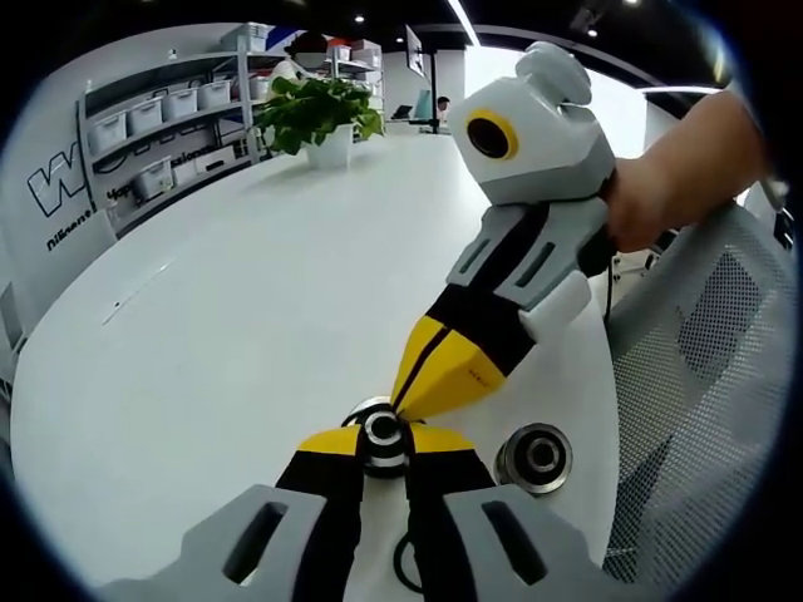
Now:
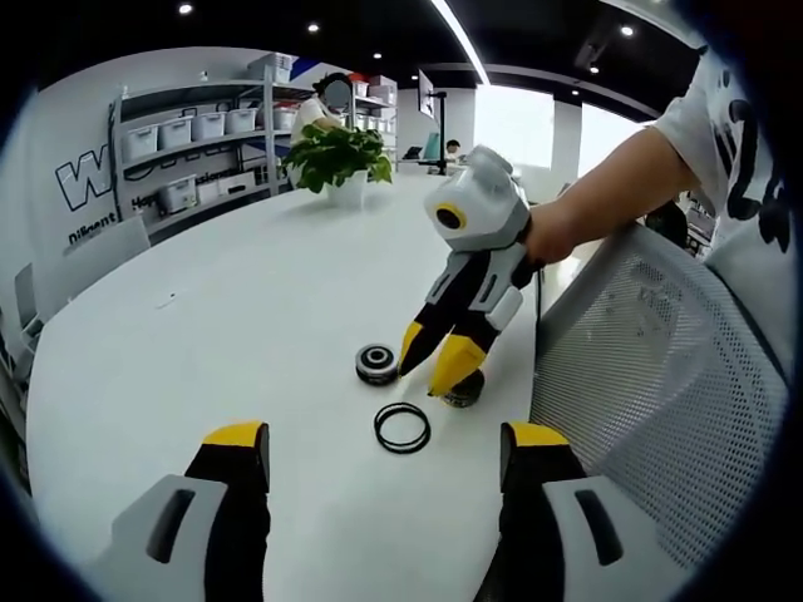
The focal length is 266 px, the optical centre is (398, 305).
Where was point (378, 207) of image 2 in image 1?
[367, 167]
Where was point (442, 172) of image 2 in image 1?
[435, 131]
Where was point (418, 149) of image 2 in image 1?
[408, 108]
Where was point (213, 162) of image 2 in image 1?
[189, 141]
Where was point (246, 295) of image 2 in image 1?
[193, 300]
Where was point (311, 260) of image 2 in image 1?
[281, 238]
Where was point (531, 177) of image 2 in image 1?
hidden
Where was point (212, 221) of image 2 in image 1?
[183, 200]
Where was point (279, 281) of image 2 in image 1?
[235, 275]
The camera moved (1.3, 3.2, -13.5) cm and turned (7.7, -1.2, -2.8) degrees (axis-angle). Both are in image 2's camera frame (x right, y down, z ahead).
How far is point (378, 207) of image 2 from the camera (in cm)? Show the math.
In image 1: (367, 167)
Lens distortion: too large to triangulate
Depth ≈ 84.9 cm
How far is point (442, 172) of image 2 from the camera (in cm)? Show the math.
In image 1: (435, 131)
Lens distortion: too large to triangulate
Depth ≈ 199.8 cm
